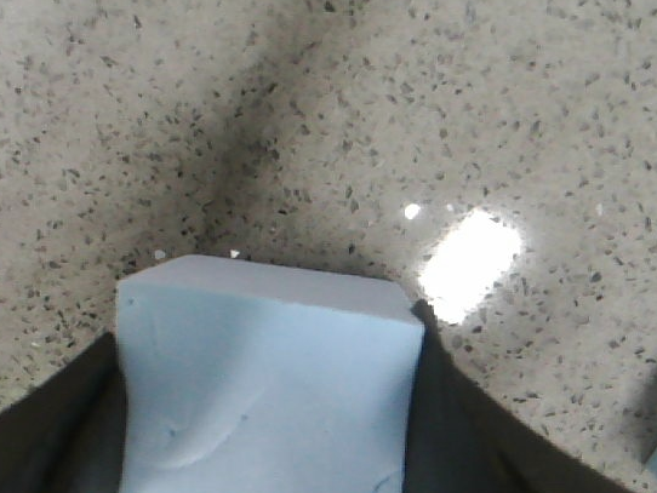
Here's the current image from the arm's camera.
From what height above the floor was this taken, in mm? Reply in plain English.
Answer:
The camera is 167 mm above the floor.
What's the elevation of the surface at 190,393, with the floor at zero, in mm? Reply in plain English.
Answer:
Measured up from the floor, the surface at 190,393 is at 62 mm.
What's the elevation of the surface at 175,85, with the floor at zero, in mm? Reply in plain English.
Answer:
Measured up from the floor, the surface at 175,85 is at 0 mm.
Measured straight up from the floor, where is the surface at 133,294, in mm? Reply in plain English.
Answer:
Measured up from the floor, the surface at 133,294 is at 63 mm.
